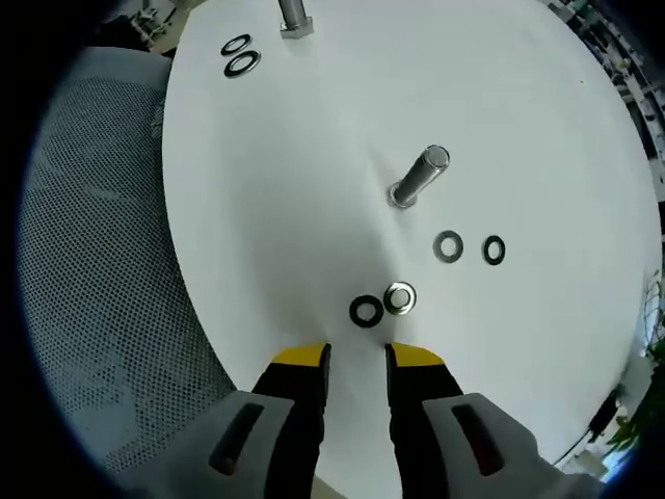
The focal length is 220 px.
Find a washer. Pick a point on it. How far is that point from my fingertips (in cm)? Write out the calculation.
Where the fingertips would meet: at (366, 338), depth ≈ 12.8 cm
Washer: at (398, 286), depth ≈ 12.7 cm
Ahead = object depth - fingertip depth = 12.7 - 12.8 = -0.1 cm
Right of the fingertips ≈ 1.9 cm
Down from the fingertips ≈ -3.3 cm
Total distance = √(ahead² + right² + down²) = √((-0.1)² + 1.9² + (-3.3)²) = 3.8 cm
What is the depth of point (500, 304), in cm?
12.6
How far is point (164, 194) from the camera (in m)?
0.131
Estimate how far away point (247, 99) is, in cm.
12.8
